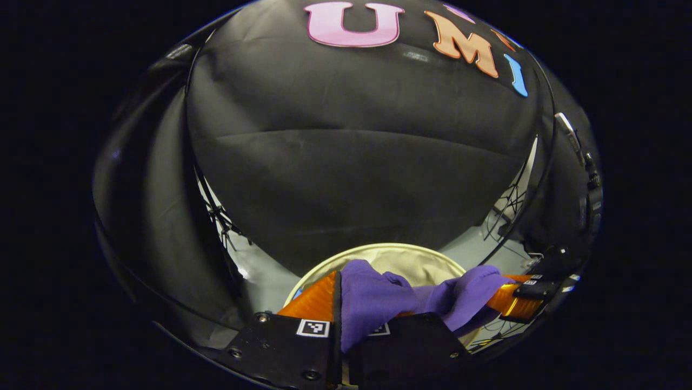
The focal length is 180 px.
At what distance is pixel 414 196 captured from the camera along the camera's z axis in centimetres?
53.6

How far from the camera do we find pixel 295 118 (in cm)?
35.5

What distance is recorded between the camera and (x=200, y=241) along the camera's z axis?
14.04 inches

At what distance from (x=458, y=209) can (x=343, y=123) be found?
0.598 metres

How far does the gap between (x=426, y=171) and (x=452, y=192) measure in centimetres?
17.0

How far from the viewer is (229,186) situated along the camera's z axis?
1.360 ft

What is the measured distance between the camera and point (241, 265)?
701mm

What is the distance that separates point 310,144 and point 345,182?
155mm

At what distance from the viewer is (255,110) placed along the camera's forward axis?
0.320m

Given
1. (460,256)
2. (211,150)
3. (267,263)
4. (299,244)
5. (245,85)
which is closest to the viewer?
(245,85)

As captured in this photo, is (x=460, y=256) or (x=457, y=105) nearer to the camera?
(x=457, y=105)

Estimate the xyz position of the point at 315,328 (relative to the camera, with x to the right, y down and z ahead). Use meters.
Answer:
(-0.014, 0.070, 0.059)

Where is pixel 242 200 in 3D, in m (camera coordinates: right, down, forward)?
(-0.310, 0.006, 0.453)

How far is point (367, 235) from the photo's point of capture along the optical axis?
621mm

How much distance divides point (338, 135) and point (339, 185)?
0.157 m

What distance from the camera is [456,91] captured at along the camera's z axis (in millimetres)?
335

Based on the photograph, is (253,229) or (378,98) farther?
(253,229)

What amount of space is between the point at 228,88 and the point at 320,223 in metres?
0.535

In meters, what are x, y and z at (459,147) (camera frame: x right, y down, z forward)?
(0.351, -0.180, 0.429)

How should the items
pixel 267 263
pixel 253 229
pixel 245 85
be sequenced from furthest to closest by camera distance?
pixel 267 263
pixel 253 229
pixel 245 85

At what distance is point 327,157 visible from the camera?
1.408 feet

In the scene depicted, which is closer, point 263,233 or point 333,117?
point 333,117

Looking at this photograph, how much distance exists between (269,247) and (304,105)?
55.7 cm
